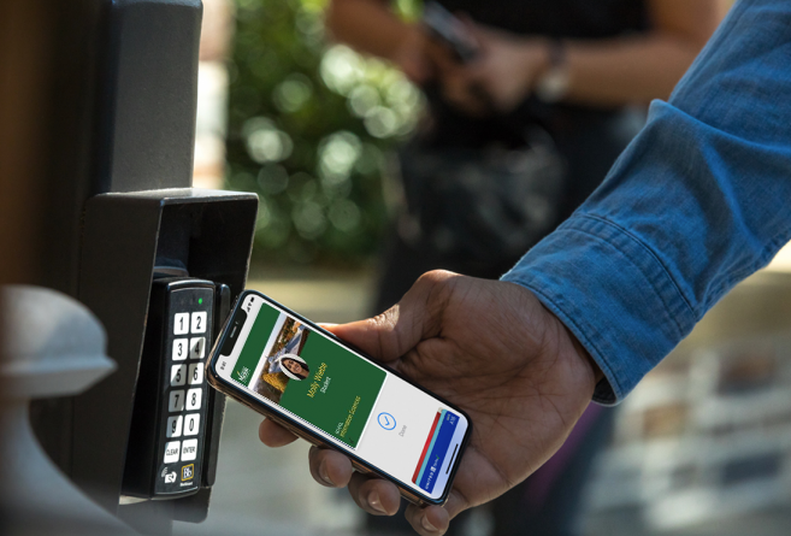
Input: For the point at (724,149) and the access control panel at (171,392), whose distance to the camera is larger?
Output: The point at (724,149) is deeper.
Input: What's the distance to the keypad at (184,390) from the camera position? Round it.
Output: It's roughly 70 centimeters from the lens.
Input: Work out how far the shirt cuff at (608,299) is from the camera's viewpoint. Round it.
Output: The shirt cuff at (608,299) sits about 81 centimeters away.
